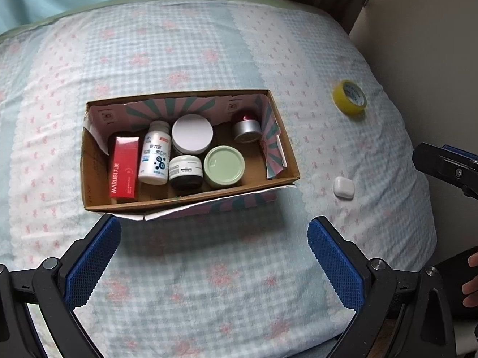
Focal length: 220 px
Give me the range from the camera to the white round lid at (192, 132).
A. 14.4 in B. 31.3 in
A. 14.4 in

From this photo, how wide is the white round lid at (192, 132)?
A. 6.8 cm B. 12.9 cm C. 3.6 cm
A. 6.8 cm

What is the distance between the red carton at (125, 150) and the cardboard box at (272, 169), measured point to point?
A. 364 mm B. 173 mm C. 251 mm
C. 251 mm

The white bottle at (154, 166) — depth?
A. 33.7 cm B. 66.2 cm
A. 33.7 cm

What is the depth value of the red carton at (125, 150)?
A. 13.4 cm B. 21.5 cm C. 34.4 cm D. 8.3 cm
C. 34.4 cm

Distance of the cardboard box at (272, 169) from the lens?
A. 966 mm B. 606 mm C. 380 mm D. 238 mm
C. 380 mm

